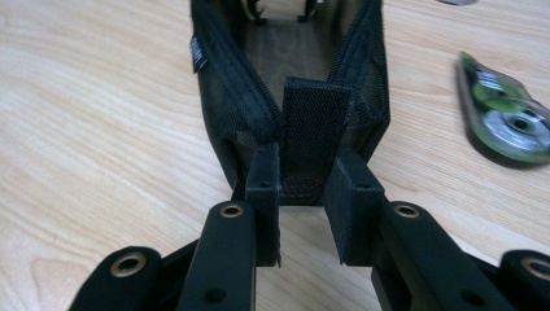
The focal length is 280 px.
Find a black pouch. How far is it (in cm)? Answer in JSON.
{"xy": [319, 112], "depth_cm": 8.3}
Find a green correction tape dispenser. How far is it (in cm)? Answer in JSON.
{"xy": [506, 117], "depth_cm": 16.7}
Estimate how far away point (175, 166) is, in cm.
16.6
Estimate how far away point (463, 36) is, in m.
0.25
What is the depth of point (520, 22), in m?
0.26
